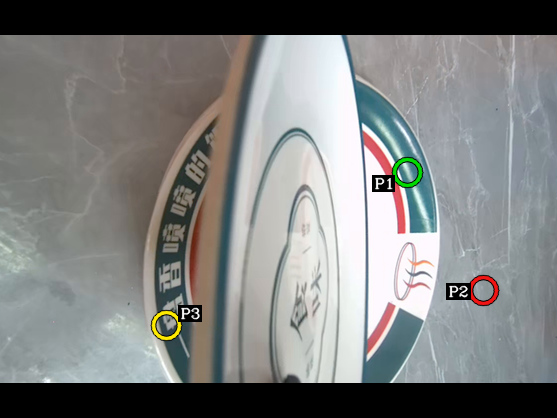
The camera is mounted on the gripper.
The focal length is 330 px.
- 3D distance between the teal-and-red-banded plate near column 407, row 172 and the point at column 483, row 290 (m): 0.165
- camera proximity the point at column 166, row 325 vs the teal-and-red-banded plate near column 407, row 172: point at column 166, row 325
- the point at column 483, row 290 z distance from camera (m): 0.306
